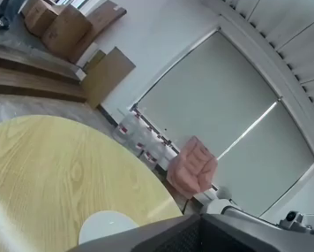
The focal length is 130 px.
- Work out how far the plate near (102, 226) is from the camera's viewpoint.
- 0.2 m.
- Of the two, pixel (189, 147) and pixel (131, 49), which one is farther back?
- Pixel (131, 49).
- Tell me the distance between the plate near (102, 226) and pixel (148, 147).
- 1.8 m.
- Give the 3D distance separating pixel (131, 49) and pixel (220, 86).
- 1.6 m.
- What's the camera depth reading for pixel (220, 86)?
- 2.0 m.
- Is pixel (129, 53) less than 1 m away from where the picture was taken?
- No.
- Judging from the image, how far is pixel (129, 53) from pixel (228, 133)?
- 2.1 m.
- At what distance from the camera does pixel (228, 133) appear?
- 2.0 m.
